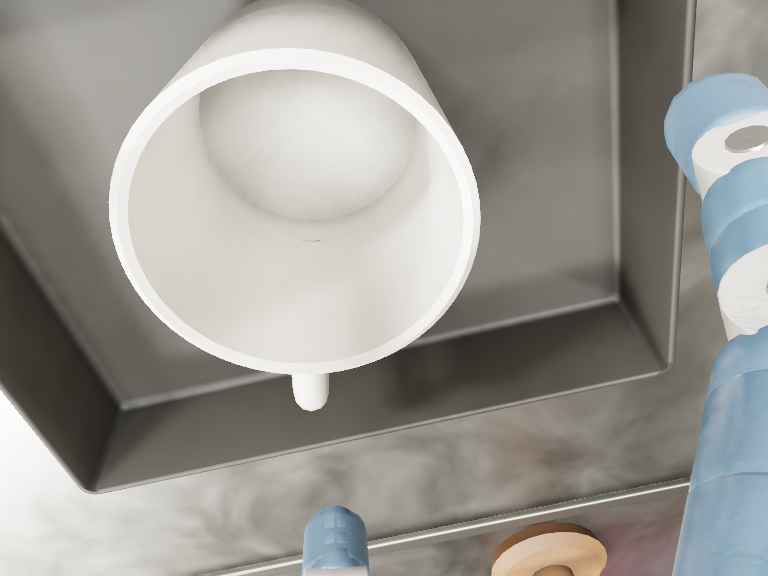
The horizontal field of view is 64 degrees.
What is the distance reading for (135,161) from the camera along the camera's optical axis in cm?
13.2

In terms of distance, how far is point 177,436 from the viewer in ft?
0.870

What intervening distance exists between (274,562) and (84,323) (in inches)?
7.45

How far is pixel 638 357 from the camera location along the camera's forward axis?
0.243 metres

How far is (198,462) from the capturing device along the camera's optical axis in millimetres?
250

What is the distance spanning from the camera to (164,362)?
0.275 m

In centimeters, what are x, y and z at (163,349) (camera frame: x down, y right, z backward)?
(2.7, -9.7, -27.1)

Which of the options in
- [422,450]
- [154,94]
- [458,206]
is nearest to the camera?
[458,206]

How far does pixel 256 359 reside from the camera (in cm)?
16.5

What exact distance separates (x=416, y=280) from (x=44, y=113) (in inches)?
5.61

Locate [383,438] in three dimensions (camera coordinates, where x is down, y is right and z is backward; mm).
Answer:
(77, 0, -317)

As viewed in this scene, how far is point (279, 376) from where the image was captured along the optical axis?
0.924ft

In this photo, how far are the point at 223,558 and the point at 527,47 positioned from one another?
32.1 cm

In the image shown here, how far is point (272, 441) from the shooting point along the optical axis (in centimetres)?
25.0

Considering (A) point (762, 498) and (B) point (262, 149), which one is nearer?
(A) point (762, 498)

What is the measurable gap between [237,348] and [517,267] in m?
0.137

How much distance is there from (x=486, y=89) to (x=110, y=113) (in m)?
0.131

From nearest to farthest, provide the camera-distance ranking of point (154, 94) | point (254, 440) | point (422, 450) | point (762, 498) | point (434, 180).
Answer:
point (762, 498), point (434, 180), point (154, 94), point (254, 440), point (422, 450)

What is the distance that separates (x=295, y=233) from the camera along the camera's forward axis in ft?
0.731

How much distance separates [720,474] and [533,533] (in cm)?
33.3

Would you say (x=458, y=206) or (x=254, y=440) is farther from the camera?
(x=254, y=440)

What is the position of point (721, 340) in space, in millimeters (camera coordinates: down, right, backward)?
(25, 162, -295)
